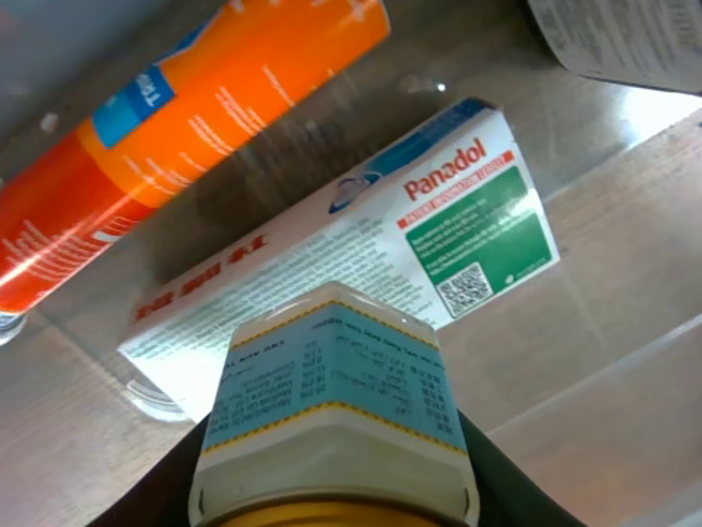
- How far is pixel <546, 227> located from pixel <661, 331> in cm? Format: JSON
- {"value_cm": 10.2}
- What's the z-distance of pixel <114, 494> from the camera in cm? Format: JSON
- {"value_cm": 19.3}
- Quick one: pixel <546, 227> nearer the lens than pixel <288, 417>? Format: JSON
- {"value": false}
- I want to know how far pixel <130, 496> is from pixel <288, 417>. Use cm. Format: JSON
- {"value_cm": 2.3}
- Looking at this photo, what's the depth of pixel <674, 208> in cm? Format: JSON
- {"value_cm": 17.2}
